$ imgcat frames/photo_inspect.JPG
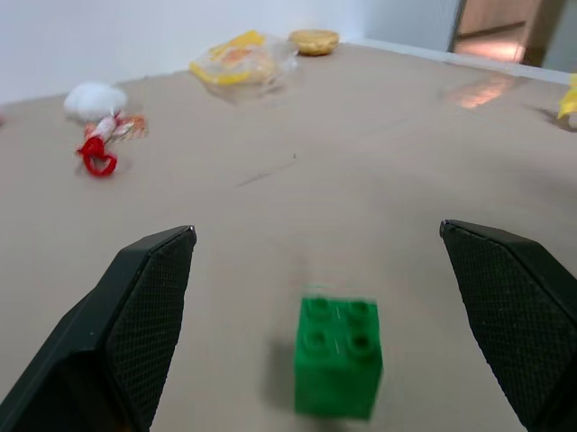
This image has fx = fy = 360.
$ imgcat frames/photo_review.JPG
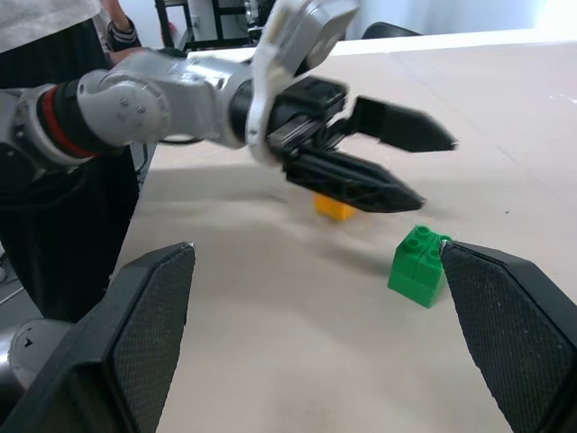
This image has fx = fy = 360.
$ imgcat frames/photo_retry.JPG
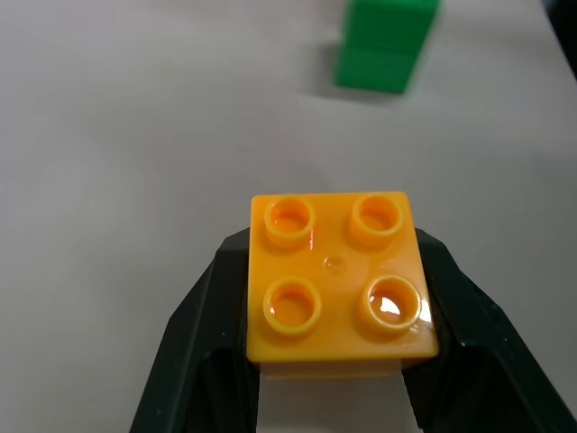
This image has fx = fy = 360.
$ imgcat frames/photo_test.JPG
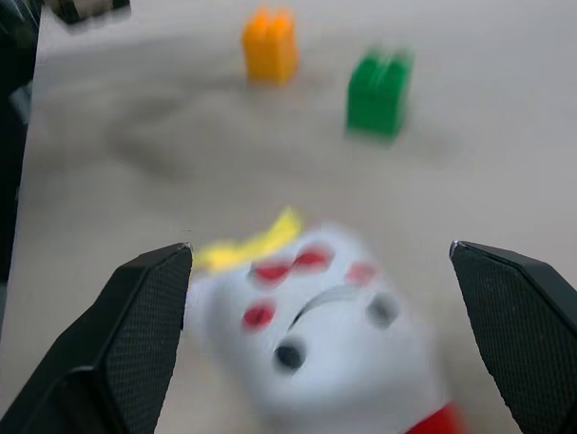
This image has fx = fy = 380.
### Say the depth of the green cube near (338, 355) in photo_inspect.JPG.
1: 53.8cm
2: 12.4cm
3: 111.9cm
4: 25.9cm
2: 12.4cm

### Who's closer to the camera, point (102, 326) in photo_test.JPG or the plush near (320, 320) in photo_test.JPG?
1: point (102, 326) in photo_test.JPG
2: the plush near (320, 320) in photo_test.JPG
1: point (102, 326) in photo_test.JPG

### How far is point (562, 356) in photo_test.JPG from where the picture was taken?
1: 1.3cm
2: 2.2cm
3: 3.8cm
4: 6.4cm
4: 6.4cm

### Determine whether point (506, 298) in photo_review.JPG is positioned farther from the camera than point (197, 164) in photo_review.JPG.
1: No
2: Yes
1: No

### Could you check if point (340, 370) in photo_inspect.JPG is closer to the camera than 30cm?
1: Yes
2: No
1: Yes

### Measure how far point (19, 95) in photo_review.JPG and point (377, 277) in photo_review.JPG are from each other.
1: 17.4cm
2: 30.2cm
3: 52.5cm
2: 30.2cm

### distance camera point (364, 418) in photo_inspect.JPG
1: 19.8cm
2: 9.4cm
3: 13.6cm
3: 13.6cm

